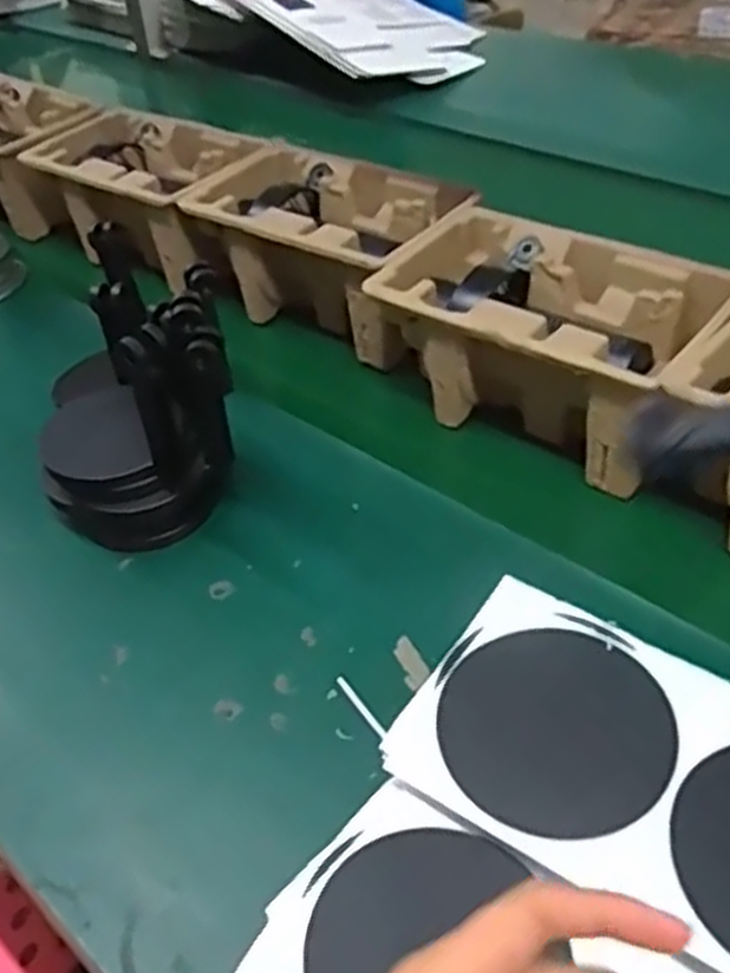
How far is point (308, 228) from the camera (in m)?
0.743
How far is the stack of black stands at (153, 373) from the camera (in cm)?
60.7
